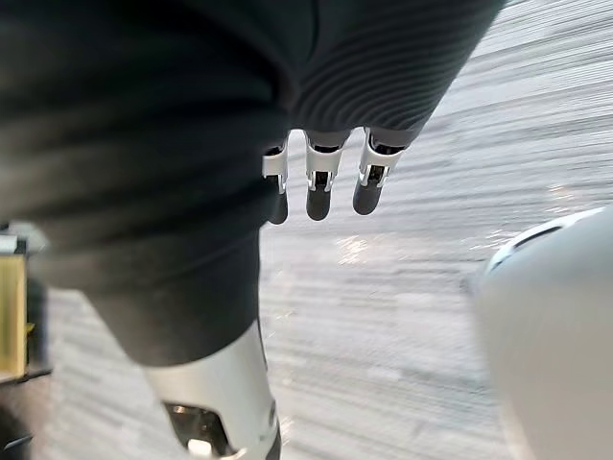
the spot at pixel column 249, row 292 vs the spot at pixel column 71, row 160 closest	the spot at pixel column 71, row 160
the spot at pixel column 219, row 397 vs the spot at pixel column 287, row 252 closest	the spot at pixel column 219, row 397
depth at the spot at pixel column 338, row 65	0.066 m
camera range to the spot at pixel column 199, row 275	0.054 m
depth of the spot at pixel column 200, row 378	0.059 m
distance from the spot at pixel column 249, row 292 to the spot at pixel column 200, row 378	0.020 m
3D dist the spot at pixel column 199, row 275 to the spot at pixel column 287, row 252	0.677 m
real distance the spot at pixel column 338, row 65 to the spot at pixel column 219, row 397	0.077 m
